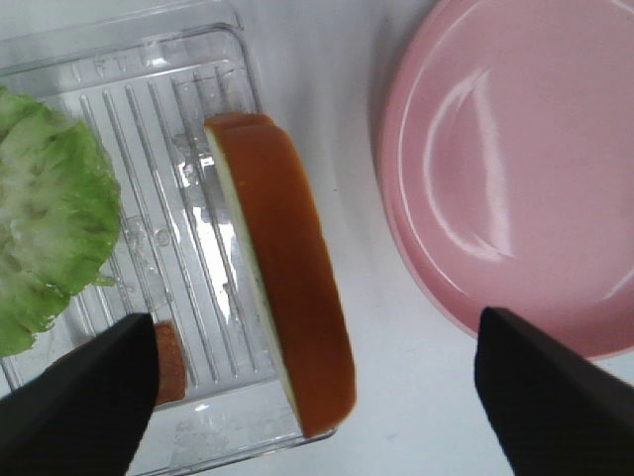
Horizontal direction for moving the plate located at (507, 139) to the tray located at (144, 74)? (left/right)
Answer:
left
Based on this camera view, which vertical direction (down or up) decreases the gripper's distance from the plate located at (507, 139)?
Answer:
up
